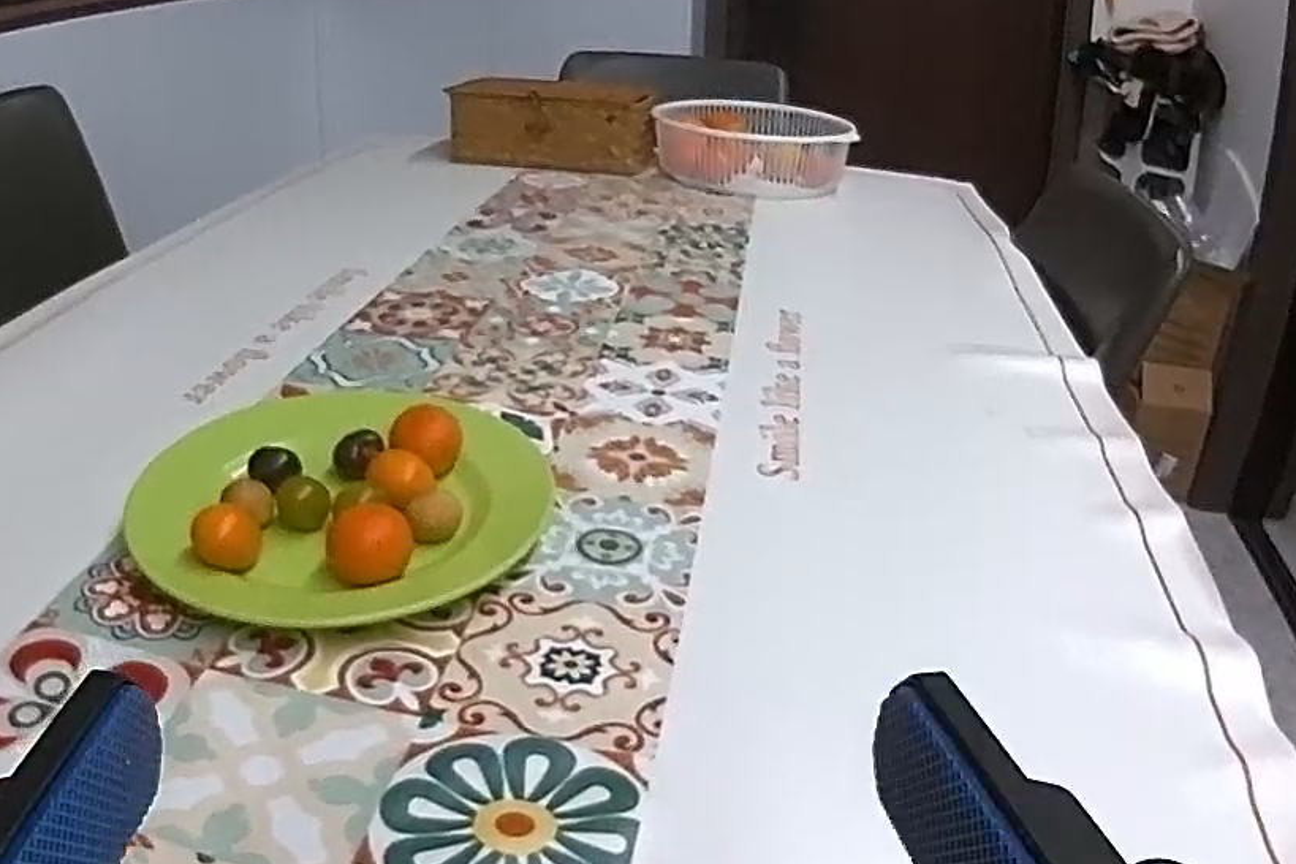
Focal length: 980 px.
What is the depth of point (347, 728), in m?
0.36
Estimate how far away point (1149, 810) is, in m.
0.30
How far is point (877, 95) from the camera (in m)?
2.36
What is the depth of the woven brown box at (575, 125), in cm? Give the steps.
Real span ≈ 25.7 cm
Edge pixels: (451, 118), (652, 130)
Span in pixels = √((652 - 451)² + (130 - 118)²) = 201 px
Depth = focal length × real span / span in pixels = 980 × 25.7 / 201 = 125.3 cm
